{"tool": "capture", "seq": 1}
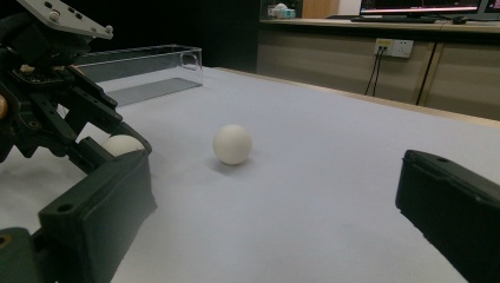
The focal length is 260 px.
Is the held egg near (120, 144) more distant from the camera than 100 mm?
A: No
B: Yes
B
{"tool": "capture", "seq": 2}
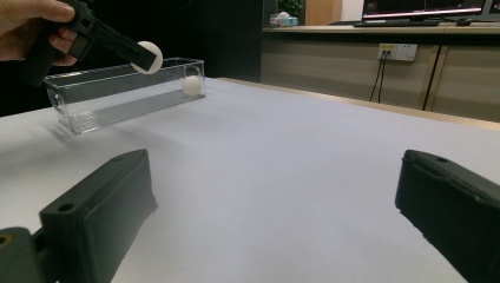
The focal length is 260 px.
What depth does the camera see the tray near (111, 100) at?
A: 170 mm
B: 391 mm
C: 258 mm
B
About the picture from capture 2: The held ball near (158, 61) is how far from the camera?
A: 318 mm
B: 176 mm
A
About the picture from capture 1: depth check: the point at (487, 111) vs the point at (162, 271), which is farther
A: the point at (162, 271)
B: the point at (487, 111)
B
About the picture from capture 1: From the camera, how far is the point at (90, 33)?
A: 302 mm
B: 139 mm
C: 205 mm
C
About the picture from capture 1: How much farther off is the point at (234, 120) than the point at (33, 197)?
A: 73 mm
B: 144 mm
B
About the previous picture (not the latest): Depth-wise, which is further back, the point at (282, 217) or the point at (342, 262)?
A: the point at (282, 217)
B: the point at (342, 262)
A
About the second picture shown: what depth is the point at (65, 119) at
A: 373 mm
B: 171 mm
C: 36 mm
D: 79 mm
A
